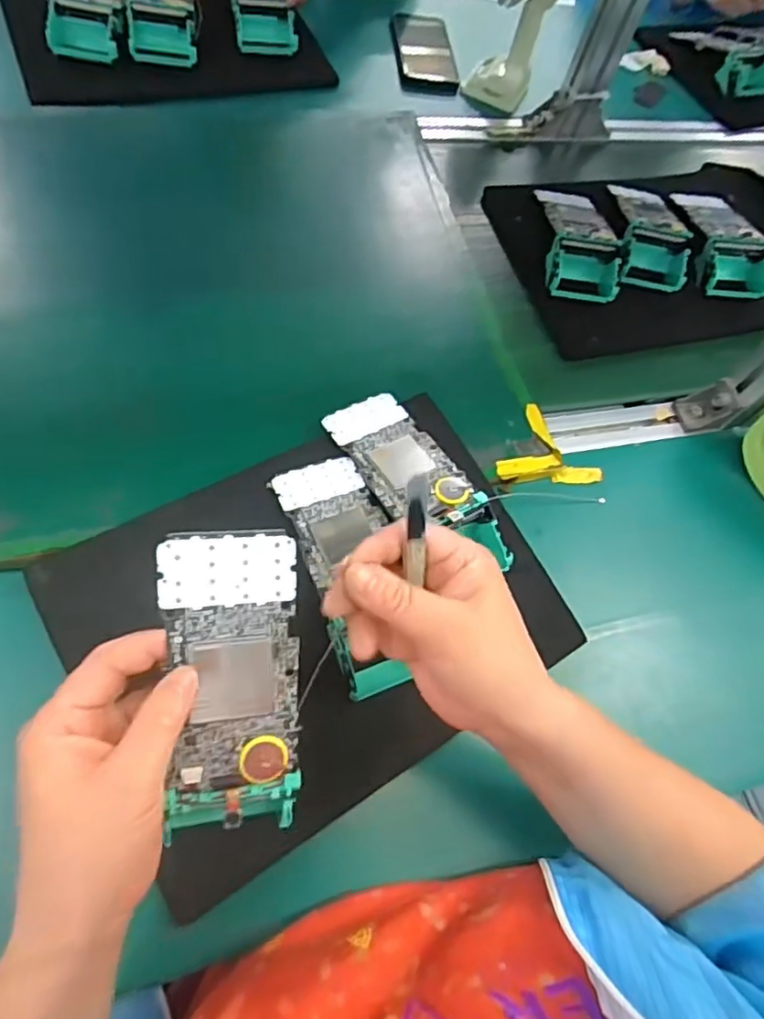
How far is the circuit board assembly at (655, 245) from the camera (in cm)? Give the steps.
Edge pixels: (644, 190), (645, 289)
Real size ≈ 11.0 cm
Size in the image = √((645 − 644)² + (289 − 190)²) = 99 px
Focal length ≈ 610 px
Depth = focal length × real size / size in the image = 610 × 11.0 / 99 = 67.8 cm
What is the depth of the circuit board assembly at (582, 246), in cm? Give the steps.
Edge pixels: (574, 194), (587, 302)
Real size ≈ 11.8 cm
Size in the image = √((587 − 574)² + (302 − 194)²) = 109 px
Depth = focal length × real size / size in the image = 610 × 11.8 / 109 = 66.0 cm
